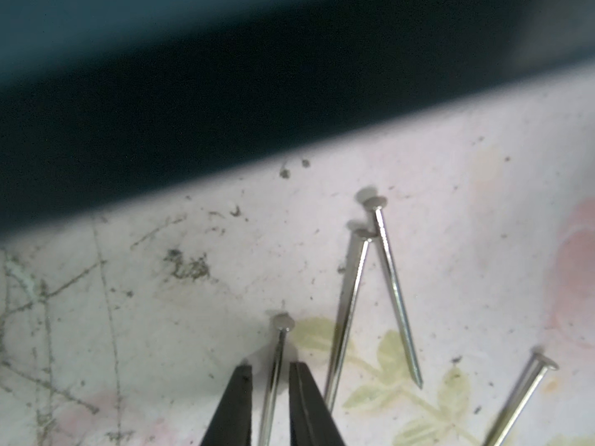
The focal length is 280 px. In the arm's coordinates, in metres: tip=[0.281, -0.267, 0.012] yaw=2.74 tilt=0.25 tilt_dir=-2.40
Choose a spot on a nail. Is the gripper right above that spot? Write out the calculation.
Nail: at (374, 204)
Where the gripper would land: (272, 377)
Error right in the image ≈ 0.030 m
Error up in the image ≈ 0.057 m
Image right, in the arm's axes = (cos(yaw), sin(yaw)) = (cos(2.74), sin(2.74)) = (-0.920, 0.391)
Image up, in the arm's axes = (-sin(yaw), cos(yaw)) = (-0.391, -0.920)
Move = error right × image right + error up × image up = 0.030 × (-0.920, 0.391) + 0.057 × (-0.391, -0.920) = (-0.050, -0.041) m
Goal = tip + move = (0.281, -0.267) + (-0.050, -0.041) = (0.231, -0.308) m
Length of the move = √((-0.050)² + (-0.041)²) = 0.065 m
Lined up (within 0.02 m)? 0.065 ≥ 0.02, so no
